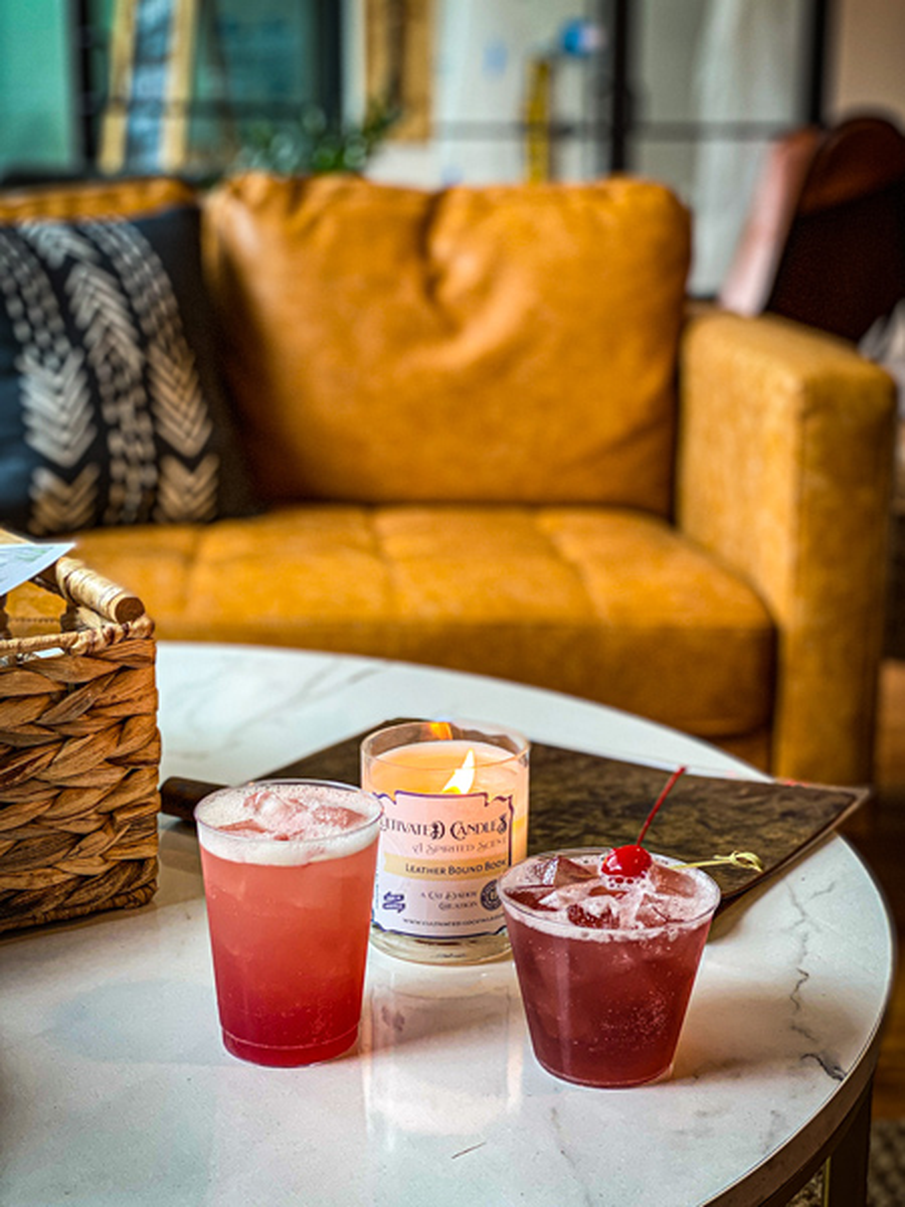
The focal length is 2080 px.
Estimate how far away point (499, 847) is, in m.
0.892
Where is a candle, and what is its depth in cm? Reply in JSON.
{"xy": [445, 835], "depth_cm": 88.4}
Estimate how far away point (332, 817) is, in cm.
83.4
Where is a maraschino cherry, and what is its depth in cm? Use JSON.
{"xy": [634, 851], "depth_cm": 82.8}
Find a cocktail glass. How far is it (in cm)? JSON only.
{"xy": [288, 914], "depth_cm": 82.0}
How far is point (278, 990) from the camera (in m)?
0.828
